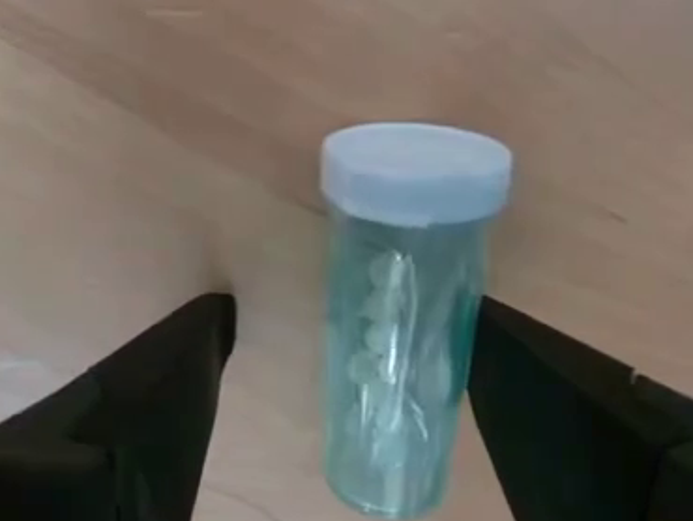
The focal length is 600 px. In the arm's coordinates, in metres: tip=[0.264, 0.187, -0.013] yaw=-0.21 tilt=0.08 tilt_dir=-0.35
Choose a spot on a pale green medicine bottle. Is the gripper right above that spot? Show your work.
Pale green medicine bottle: pixel (407, 315)
Spot straight below the gripper: (345, 313)
Error right in the picture ≈ 0.008 m
Error up in the picture ≈ 0.005 m
Picture right, in the arm's axes = (cos(yaw), sin(yaw)) = (cos(-0.21), sin(-0.21)) = (0.978, -0.208)
Picture up, in the arm's axes = (-sin(yaw), cos(yaw)) = (0.208, 0.978)
Move = error right × picture right + error up × picture up = 0.008 × (0.978, -0.208) + 0.005 × (0.208, 0.978) = (0.009, 0.003) m
New position = tip + move = (0.264, 0.187) + (0.009, 0.003) = (0.273, 0.190) m
Distance to move = √(0.009² + 0.003²) = 0.009 m
Lined up (within 0.02 m)? 0.009 < 0.02, so yes
